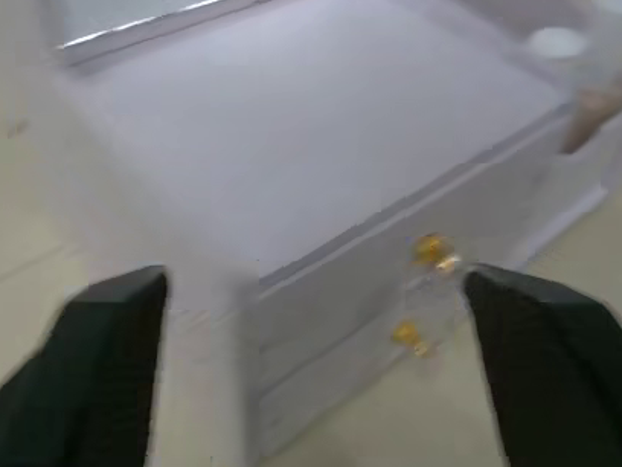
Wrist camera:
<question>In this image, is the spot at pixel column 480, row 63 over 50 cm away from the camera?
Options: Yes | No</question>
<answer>No</answer>
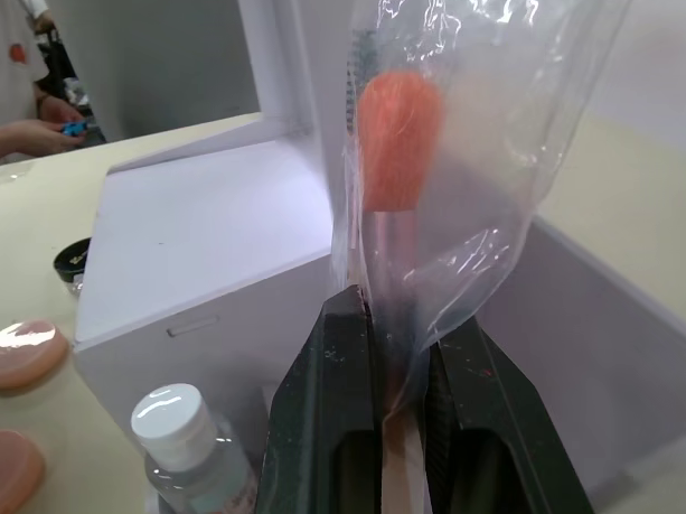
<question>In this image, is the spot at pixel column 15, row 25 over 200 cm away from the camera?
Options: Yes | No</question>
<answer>No</answer>
